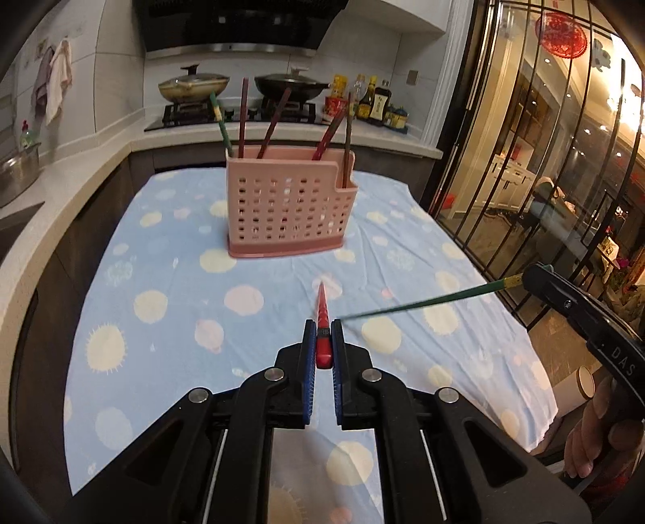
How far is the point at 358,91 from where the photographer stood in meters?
1.16

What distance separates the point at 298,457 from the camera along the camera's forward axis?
16.9cm

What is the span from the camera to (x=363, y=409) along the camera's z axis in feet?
0.21

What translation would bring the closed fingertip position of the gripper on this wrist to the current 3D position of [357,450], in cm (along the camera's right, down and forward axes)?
(3.2, 14.1, 5.0)

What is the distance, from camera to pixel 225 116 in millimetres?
773

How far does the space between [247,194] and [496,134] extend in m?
2.53

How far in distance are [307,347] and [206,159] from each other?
0.84 m

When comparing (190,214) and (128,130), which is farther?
(128,130)

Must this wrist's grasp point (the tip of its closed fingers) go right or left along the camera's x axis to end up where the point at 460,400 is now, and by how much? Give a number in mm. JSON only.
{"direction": "right", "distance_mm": 41}

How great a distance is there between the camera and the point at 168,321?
241 mm

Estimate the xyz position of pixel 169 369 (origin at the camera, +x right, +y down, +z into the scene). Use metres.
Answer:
(-0.157, 0.111, 0.201)

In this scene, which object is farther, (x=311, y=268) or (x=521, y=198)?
(x=521, y=198)

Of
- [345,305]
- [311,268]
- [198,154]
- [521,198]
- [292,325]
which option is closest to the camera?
[292,325]

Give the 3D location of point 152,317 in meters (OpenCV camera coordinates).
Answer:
(-0.201, 0.066, 0.237)

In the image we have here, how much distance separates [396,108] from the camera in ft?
3.71

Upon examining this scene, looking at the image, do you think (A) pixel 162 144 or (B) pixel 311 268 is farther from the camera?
(A) pixel 162 144

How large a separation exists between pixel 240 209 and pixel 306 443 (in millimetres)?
276

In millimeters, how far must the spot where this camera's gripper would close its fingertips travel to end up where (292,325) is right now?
156

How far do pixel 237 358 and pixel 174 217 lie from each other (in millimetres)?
290

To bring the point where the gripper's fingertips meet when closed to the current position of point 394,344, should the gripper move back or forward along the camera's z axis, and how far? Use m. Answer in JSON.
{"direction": "forward", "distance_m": 0.150}

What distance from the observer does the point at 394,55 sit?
1.10 meters

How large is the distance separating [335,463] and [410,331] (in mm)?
189

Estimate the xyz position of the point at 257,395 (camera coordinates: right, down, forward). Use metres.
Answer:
(-0.021, 0.042, 0.068)

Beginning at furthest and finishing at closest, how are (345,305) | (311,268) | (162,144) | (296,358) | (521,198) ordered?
(521,198) > (162,144) > (311,268) > (345,305) > (296,358)

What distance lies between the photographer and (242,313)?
0.27m

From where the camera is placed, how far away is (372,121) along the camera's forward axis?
1138mm

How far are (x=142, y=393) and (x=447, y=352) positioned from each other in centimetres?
36.0
